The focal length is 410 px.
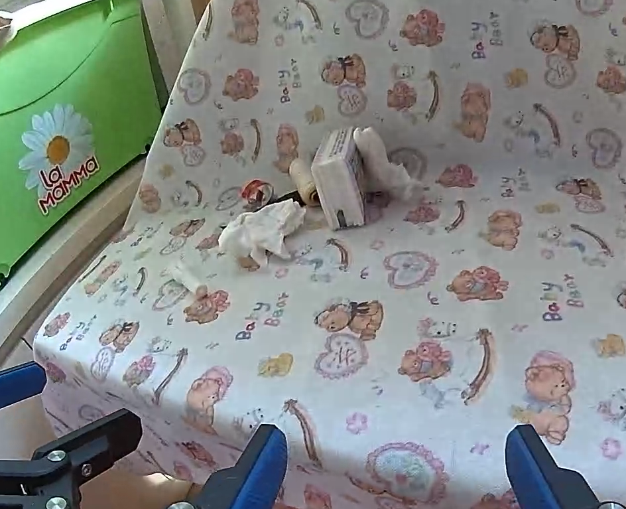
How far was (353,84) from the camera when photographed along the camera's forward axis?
1.027 ft

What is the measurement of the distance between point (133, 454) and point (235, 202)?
0.890 feet

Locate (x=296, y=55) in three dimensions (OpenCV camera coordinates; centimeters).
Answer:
(-2.1, -17.1, 32.2)

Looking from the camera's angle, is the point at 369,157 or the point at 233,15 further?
the point at 233,15

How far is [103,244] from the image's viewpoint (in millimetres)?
455

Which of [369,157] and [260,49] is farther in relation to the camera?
[260,49]

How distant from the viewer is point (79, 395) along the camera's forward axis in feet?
1.07

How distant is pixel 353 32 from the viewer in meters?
0.29

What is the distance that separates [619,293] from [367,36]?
25.6cm

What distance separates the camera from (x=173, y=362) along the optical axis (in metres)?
0.22

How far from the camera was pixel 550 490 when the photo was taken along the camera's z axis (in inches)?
2.59

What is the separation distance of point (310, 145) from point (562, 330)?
10.24 inches

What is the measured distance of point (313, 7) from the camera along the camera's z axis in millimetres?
291

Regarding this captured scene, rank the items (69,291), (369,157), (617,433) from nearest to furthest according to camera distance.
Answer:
(617,433) < (369,157) < (69,291)

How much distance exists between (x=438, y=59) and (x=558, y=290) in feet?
0.64

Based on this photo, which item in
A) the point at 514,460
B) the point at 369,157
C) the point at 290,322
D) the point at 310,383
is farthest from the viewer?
the point at 369,157

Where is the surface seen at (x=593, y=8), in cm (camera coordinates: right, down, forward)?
(17.8, -18.7, 19.8)

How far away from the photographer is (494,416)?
14.3 cm

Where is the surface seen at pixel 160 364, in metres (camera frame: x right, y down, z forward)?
(-0.093, 0.061, 0.224)

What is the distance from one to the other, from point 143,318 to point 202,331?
62 millimetres

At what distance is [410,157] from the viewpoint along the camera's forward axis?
0.33 m

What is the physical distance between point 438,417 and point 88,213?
461mm

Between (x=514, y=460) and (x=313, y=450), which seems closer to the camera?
(x=514, y=460)
